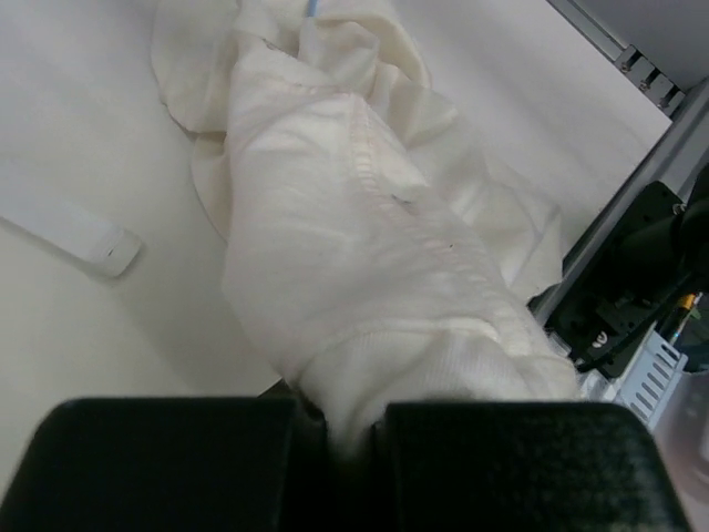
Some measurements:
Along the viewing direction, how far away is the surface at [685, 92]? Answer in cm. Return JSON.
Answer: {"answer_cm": 50.4}
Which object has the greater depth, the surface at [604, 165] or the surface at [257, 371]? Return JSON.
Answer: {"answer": "surface at [604, 165]"}
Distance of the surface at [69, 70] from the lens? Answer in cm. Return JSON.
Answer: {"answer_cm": 31.2}
